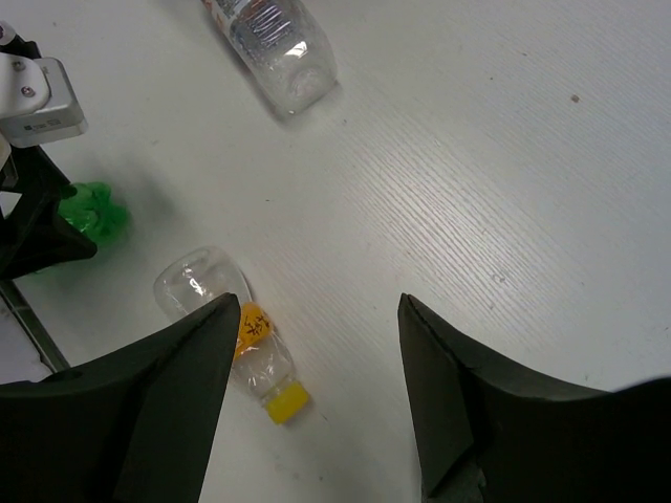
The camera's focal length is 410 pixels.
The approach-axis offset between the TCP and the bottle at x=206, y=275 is 125 millimeters.
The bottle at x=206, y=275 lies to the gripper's left.
